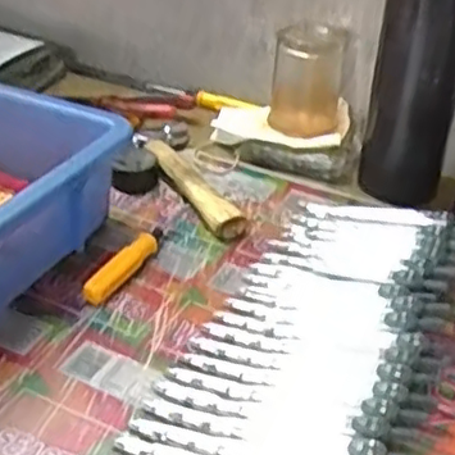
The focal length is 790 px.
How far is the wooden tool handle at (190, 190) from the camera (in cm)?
60.2
